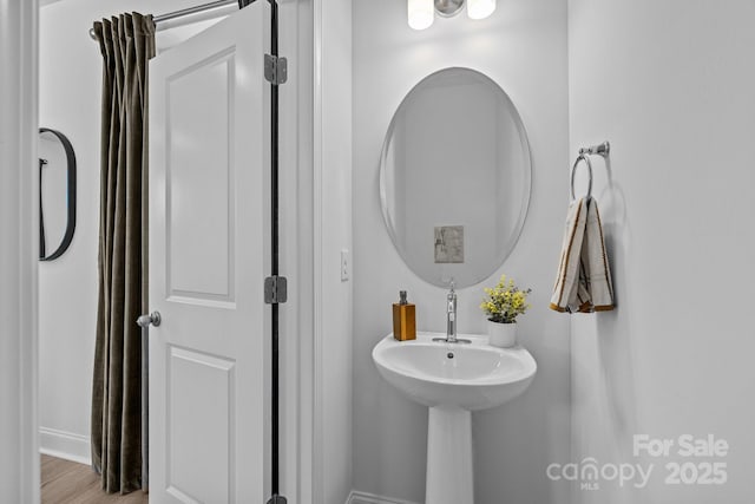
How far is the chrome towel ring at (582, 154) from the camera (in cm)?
115.3
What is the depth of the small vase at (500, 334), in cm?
151.1
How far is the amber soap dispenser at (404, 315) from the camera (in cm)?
161.1
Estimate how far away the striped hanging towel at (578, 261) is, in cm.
111.7
